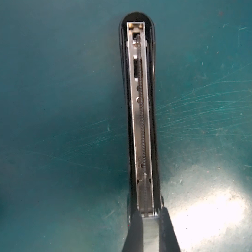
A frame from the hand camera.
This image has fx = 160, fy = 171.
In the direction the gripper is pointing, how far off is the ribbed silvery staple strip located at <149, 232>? 8 millimeters.
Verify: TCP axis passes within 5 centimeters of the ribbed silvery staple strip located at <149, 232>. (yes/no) Yes.
